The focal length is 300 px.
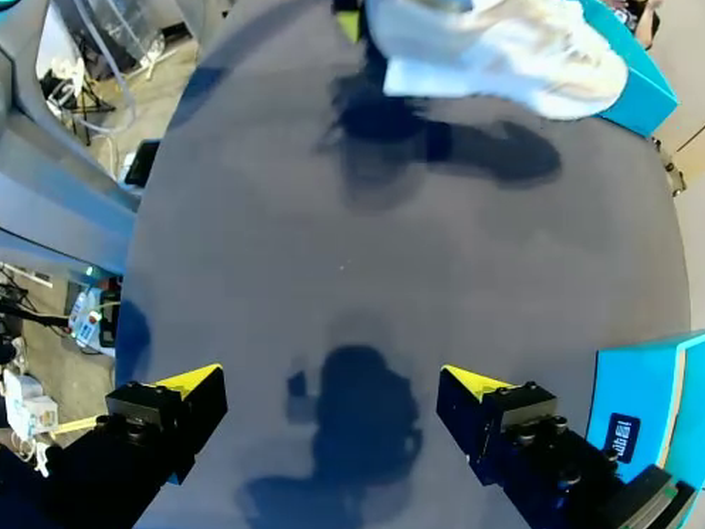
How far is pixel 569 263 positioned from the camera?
0.311m

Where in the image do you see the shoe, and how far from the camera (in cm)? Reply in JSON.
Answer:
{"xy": [498, 33], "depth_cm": 15.7}

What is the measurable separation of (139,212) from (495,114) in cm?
54.3

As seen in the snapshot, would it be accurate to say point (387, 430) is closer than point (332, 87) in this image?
Yes

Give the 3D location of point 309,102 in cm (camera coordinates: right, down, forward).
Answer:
(-5.8, -23.0, 37.8)

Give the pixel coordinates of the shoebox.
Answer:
(640, 403)

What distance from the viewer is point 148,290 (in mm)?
323

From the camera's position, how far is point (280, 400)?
0.290m

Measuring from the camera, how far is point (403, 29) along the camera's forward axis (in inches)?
7.03

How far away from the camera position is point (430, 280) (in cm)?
31.5

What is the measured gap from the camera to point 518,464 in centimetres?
5.2

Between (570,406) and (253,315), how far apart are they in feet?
1.338

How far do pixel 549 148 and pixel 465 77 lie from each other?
0.244m

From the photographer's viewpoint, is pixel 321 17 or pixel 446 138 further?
pixel 321 17

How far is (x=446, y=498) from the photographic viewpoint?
0.834 feet

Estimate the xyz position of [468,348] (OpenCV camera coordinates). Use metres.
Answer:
(0.126, 0.090, 0.296)

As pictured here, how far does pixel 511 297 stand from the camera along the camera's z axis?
30.6 centimetres

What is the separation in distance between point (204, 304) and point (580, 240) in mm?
489

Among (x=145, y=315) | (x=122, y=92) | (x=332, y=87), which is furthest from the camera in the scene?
(x=122, y=92)
